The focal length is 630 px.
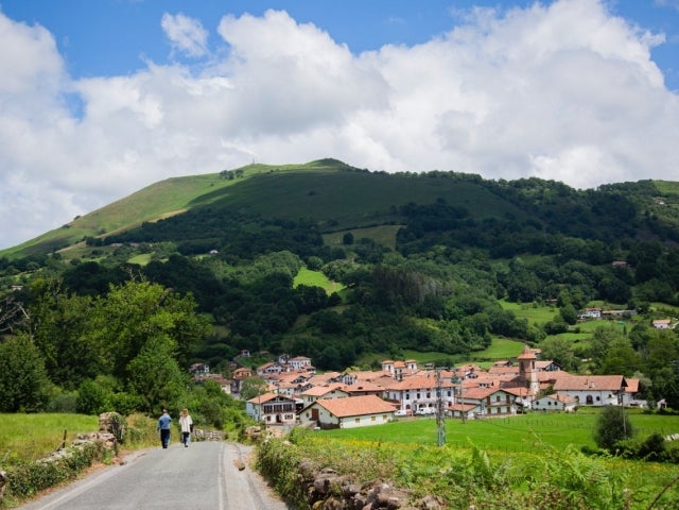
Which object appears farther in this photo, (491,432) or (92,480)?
(491,432)

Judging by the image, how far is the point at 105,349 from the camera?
2069 inches

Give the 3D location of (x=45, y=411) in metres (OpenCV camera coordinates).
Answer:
(-19.60, 10.42, 41.42)

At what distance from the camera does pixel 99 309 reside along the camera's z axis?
55401mm

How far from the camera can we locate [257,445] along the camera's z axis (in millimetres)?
24396

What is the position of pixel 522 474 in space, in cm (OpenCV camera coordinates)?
(262, 314, 901)

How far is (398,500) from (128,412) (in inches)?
1445

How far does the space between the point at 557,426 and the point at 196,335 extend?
4138 cm

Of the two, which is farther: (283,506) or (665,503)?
(283,506)

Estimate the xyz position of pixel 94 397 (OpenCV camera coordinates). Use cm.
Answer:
(-1661, 969, 4231)

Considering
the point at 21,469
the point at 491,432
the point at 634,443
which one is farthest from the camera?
the point at 491,432

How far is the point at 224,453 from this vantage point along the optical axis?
79.3ft

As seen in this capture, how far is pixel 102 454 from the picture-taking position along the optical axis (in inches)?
856

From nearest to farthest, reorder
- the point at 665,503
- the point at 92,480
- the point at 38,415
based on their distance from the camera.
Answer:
the point at 665,503 < the point at 92,480 < the point at 38,415

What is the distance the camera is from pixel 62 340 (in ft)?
199

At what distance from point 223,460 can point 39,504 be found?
26.0 ft

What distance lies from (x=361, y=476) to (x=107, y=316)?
46656 millimetres

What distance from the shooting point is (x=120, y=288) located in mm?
54991

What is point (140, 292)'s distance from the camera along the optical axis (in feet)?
170

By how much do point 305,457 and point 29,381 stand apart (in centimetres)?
3243

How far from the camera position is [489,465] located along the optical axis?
8.68 meters

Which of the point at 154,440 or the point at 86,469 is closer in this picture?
the point at 86,469

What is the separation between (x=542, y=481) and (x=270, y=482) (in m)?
10.5
